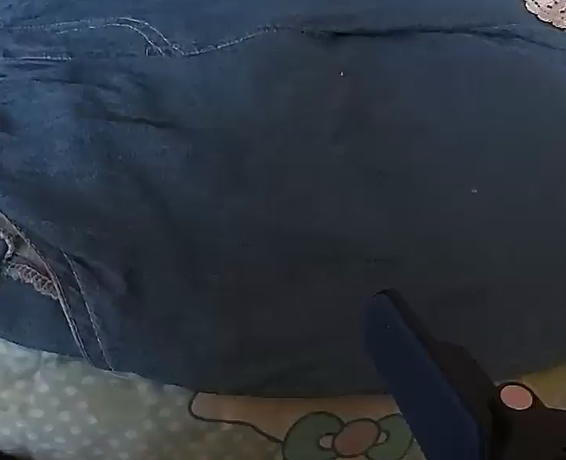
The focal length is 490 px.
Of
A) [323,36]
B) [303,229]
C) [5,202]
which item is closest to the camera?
[5,202]

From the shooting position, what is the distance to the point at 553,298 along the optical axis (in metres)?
0.20

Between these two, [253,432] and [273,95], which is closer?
[253,432]

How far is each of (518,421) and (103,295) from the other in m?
0.12

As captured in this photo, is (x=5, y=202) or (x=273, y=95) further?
(x=273, y=95)

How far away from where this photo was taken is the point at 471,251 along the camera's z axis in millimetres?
206

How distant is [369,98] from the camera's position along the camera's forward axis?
0.24m

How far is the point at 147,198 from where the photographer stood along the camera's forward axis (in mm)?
172

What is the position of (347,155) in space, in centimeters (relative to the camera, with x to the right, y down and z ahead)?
(3.0, -3.2, 21.5)

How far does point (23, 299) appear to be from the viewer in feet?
0.47

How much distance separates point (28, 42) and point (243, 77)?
0.11 meters

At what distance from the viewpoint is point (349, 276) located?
0.609 ft

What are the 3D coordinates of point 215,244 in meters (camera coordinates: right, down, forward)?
(-0.024, 0.005, 0.174)

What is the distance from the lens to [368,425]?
0.17 m

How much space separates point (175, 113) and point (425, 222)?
0.12m

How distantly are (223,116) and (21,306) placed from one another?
4.66 inches

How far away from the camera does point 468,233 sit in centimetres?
21.0

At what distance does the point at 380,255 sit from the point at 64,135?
13.6 centimetres

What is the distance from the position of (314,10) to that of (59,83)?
154 millimetres

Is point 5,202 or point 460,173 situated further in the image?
point 460,173

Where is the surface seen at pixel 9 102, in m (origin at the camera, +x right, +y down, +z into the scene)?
(-0.115, -0.053, 0.176)

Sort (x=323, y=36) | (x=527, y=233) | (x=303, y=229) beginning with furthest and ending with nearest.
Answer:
(x=323, y=36), (x=527, y=233), (x=303, y=229)

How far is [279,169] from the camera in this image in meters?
0.20
